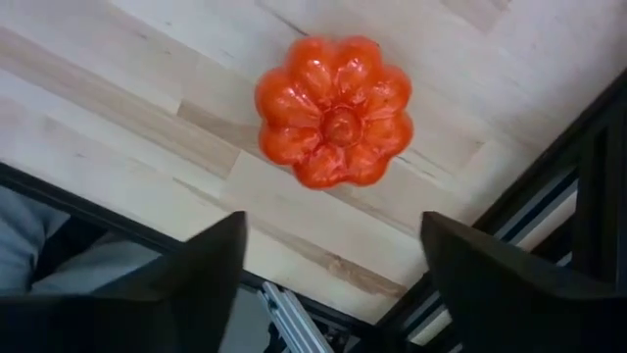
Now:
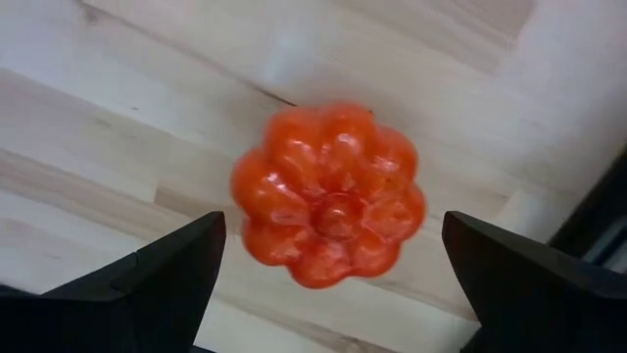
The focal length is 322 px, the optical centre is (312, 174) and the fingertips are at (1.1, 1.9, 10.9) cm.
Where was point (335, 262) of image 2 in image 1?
[333, 169]
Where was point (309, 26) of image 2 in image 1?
out of view
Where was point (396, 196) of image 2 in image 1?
[390, 116]
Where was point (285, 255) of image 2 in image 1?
[293, 156]
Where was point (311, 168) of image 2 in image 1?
[325, 84]
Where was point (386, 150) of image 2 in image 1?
[387, 78]
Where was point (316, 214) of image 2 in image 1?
[325, 122]
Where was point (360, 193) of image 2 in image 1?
[362, 108]
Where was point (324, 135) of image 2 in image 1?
[339, 60]
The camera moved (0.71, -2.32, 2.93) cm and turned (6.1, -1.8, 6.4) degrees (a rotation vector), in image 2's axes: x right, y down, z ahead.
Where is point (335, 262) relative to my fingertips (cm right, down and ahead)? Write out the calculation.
Match in image 1: (333, 169)
Lens distortion: small
With the camera's turn undone = (333, 169) rotated by (-6.1, 1.8, -6.4) degrees = (344, 200)
Parallax in y = 200 - 262 = -62 px
Pixels from centre = 200 - 174 = 26 px
Depth = (focal length * move down - pixels from centre * move ahead) / parallax = (322 * (-2.32) - 26 * 2.93) / (-62) = (-747.04 - 76.18) / (-62) = -823.22 / (-62) = 13.3 cm
Right of the camera = (x - centre x) * depth / focal length = (335 - 312) * 13.3 / 322 = 1.0 cm
Down from the camera = (y - centre y) * depth / focal length = (262 - 174) * 13.3 / 322 = 3.6 cm
Offset = (right, down, depth) - fingertips = (1.0, 3.6, 13.3) - (1.1, 1.9, 10.9) = (-0.1, 1.7, 2.4) cm
Would closing now pinch that exact spot? no
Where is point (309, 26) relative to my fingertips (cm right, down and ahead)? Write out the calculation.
Match in image 1: out of view, so can't triangulate
Depth ≈ 14.6 cm
Right of the camera = (x - centre x) * depth / focal length = (309 - 312) * 14.6 / 322 = -0.1 cm
Down from the camera = (y - centre y) * depth / focal length = (26 - 174) * 14.6 / 322 = -6.7 cm
Offset = (right, down, depth) - fingertips = (-0.1, -6.7, 14.6) - (1.1, 1.9, 10.9) = (-1.2, -8.6, 3.7) cm
Would closing now pinch that exact spot? no
